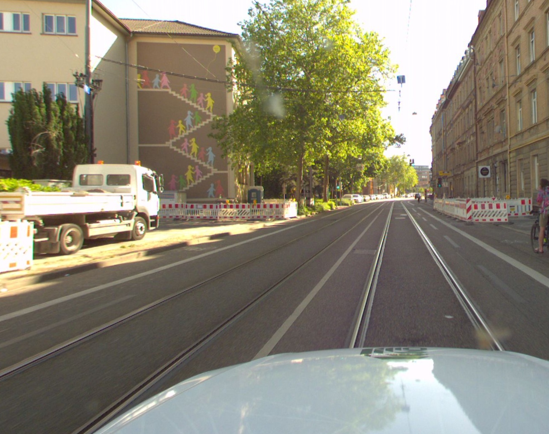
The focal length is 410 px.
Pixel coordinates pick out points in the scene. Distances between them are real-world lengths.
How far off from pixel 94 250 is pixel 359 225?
1035 centimetres

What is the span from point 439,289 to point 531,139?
17930mm

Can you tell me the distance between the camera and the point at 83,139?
19728 millimetres

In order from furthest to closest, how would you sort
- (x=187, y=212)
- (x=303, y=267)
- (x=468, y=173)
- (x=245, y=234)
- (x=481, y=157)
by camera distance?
1. (x=468, y=173)
2. (x=481, y=157)
3. (x=187, y=212)
4. (x=245, y=234)
5. (x=303, y=267)

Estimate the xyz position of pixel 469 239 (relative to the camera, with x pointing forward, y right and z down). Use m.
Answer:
(11.70, 6.03, 0.75)

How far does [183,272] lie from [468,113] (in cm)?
3729

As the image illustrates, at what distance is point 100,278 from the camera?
9.29 meters

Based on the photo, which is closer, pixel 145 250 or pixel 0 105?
pixel 145 250

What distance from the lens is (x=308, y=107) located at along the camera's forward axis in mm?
27278

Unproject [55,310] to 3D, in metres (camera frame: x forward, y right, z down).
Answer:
(6.81, -2.86, 1.25)

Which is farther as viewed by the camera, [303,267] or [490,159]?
[490,159]

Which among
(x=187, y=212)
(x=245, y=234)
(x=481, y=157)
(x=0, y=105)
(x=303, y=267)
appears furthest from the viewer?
(x=481, y=157)

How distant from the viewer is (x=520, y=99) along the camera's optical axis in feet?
70.5

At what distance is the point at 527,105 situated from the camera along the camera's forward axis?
1997 centimetres

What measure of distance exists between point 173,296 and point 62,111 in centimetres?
1551

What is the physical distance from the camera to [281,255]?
10.7m

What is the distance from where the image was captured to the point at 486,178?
3037cm

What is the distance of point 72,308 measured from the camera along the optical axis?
6734mm

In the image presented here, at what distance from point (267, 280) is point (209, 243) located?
24.7 feet

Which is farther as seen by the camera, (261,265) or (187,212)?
(187,212)

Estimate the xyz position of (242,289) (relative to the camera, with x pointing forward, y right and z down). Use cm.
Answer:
(704, -42, 114)

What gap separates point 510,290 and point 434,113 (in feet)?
244

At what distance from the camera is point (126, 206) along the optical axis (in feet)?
50.3
